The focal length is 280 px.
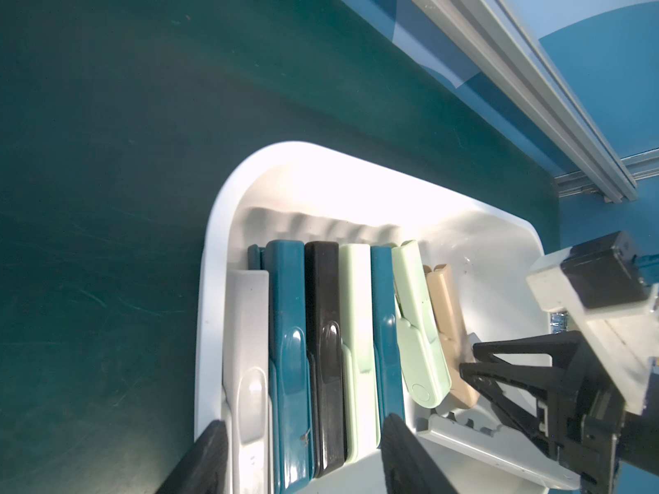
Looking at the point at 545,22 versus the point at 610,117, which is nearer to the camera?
the point at 545,22

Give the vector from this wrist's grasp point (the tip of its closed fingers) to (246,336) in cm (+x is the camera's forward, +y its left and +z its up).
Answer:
(4.0, 3.2, 1.2)

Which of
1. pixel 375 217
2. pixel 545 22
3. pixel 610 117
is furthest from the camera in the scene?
pixel 610 117

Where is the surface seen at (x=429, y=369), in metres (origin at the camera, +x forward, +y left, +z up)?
(0.224, -0.077, -0.091)

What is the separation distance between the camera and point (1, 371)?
10.3 cm

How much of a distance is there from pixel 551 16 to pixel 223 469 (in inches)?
15.40

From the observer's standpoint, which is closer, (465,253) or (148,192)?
(148,192)

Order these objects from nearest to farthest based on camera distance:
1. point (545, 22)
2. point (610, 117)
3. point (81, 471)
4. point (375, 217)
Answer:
point (81, 471) → point (375, 217) → point (545, 22) → point (610, 117)

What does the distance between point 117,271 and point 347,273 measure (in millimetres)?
130

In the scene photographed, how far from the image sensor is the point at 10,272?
0.353 feet

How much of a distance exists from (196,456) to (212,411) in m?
0.02

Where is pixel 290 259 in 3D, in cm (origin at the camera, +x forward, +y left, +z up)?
(15.3, 2.3, -0.7)

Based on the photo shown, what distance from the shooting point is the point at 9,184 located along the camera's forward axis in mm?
110

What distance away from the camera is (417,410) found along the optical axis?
0.26 meters

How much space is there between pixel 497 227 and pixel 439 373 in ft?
0.46

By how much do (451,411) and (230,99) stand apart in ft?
1.00

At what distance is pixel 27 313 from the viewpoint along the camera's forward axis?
11.0cm

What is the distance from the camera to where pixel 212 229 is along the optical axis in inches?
3.77

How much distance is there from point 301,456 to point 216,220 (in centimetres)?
13.3

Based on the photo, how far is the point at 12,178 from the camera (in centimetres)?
11.1

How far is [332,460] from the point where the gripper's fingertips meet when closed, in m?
0.10

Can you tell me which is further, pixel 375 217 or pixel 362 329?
pixel 375 217

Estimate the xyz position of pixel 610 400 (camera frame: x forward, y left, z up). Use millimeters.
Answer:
(190, -176, -91)

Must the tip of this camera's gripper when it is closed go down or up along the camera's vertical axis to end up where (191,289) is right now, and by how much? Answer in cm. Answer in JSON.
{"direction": "up", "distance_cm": 3.0}

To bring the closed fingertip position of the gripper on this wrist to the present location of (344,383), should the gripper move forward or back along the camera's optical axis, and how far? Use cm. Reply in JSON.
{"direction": "forward", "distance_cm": 8.3}

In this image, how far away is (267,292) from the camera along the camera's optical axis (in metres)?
0.14

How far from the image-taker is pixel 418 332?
0.723ft
